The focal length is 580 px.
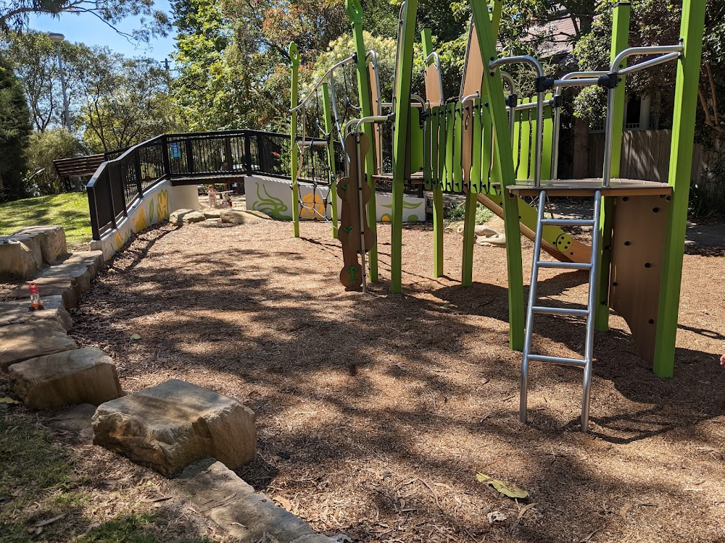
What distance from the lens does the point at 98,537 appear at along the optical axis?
207 centimetres

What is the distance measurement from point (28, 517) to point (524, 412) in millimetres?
2505

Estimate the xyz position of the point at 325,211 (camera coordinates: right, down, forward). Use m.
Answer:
(-0.74, -1.20, 11.47)

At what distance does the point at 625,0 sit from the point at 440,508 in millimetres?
8626

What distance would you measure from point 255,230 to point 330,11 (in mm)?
10486

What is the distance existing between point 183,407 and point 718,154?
1283 centimetres

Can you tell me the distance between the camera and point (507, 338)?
481 cm

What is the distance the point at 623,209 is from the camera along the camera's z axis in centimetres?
454

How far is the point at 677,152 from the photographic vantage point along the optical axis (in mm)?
3760

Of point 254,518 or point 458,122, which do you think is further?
point 458,122

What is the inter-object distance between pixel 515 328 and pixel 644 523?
6.93 ft

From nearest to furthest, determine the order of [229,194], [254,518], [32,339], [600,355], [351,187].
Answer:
[254,518], [32,339], [600,355], [351,187], [229,194]

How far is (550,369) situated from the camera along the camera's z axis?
420cm

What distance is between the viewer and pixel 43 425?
293 cm

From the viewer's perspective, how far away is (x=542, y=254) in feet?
28.9

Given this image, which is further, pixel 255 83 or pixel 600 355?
pixel 255 83

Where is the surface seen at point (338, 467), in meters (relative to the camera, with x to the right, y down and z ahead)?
(-0.12, 0.97, 2.86)

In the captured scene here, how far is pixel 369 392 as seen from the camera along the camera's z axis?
3.79m

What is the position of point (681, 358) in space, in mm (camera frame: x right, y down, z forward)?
(2389, 650, 4348)

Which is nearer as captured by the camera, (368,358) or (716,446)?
(716,446)

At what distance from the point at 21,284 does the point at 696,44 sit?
239 inches

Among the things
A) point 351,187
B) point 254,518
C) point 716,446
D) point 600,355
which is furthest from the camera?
point 351,187

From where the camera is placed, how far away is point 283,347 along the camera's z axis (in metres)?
4.67
